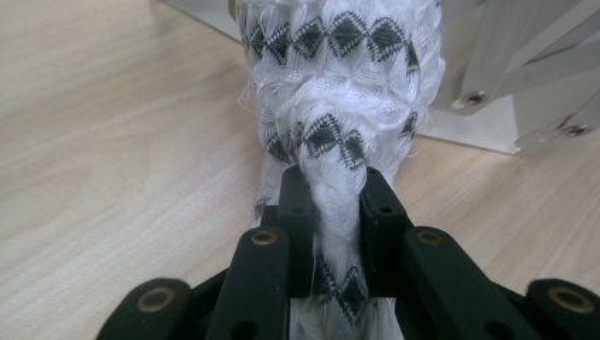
Comparing the cloth at (x=333, y=142) with the surface at (x=469, y=258), the object at greater depth is the cloth at (x=333, y=142).
Comparing the surface at (x=304, y=106) with the surface at (x=210, y=64), the object at greater depth is the surface at (x=210, y=64).
Comparing the surface at (x=503, y=217) with the surface at (x=154, y=248), the object at greater depth is the surface at (x=503, y=217).
Comparing the surface at (x=105, y=44) with the surface at (x=428, y=123), the object at greater depth is the surface at (x=428, y=123).
The actual distance between the cloth at (x=333, y=142) and the surface at (x=428, y=123) is close to 11 cm.
The distance separating the surface at (x=154, y=248) and the surface at (x=503, y=217) is roughly 18 cm.
